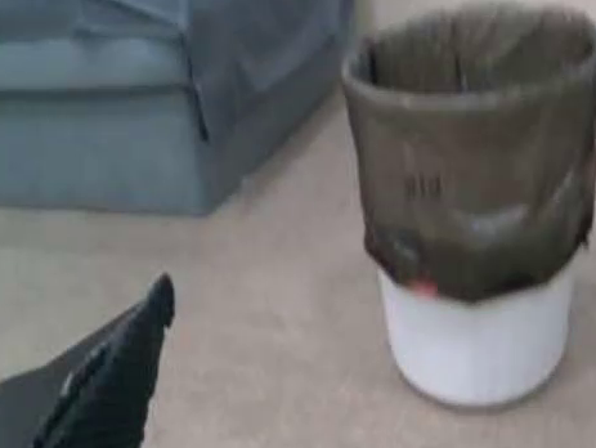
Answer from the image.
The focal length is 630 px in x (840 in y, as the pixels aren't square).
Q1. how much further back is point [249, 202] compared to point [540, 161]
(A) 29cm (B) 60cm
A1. (B) 60cm

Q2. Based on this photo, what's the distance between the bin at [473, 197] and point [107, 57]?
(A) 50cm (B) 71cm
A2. (B) 71cm

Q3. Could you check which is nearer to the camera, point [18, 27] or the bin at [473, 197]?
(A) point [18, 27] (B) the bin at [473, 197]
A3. (B) the bin at [473, 197]

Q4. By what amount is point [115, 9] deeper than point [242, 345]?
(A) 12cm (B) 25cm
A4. (B) 25cm

